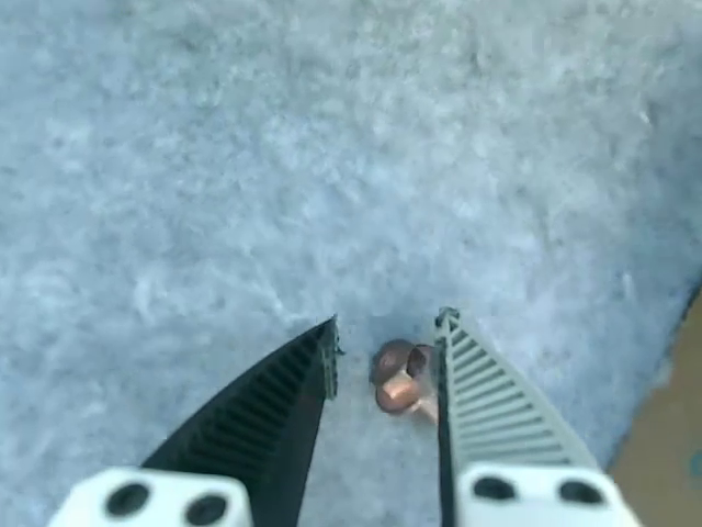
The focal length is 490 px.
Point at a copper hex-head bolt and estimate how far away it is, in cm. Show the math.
Pixel: (400, 362)
Edges: (398, 339), (406, 412)
Size in pixels = sqrt((406 - 398)^2 + (412 - 339)^2) = 73 px
Actual size: about 1.9 cm
Distance from the camera = focal length * actual size / size in pixels = 490 * 1.9 / 73 = 12.8 cm
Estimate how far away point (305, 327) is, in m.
0.130
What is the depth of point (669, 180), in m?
0.127
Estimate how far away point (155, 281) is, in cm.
12.3
